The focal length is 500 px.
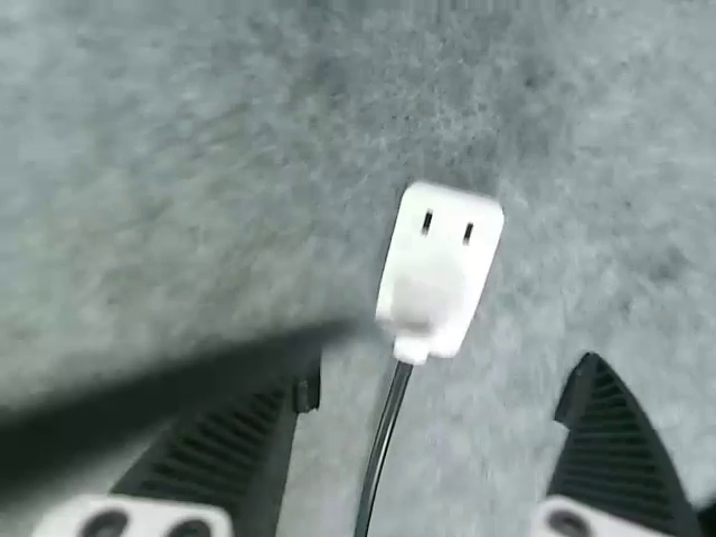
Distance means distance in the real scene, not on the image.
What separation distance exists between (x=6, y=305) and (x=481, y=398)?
174mm

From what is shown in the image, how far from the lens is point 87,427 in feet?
0.635

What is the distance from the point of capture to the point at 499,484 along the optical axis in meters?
0.203

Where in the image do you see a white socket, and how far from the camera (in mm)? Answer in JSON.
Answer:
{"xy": [439, 270], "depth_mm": 148}

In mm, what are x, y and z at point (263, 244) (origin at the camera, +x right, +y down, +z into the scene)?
(-36, -8, 170)

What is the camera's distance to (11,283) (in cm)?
17.4

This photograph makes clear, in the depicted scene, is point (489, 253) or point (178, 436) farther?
point (489, 253)

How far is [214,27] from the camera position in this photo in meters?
0.148

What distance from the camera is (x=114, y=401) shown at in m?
0.190

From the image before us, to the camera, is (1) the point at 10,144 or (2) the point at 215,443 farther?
(1) the point at 10,144

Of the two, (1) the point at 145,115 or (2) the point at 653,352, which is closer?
(1) the point at 145,115

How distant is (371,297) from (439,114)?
64 mm

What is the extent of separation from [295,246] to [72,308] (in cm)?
8.2

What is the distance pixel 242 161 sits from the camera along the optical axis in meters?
0.160

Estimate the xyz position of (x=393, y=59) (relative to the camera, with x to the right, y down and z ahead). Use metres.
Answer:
(0.007, -0.063, 0.151)

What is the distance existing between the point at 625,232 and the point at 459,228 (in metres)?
0.065

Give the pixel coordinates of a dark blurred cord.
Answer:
(169, 392)

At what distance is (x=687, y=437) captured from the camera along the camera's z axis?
19.6 centimetres

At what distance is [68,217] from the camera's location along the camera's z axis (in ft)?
0.546
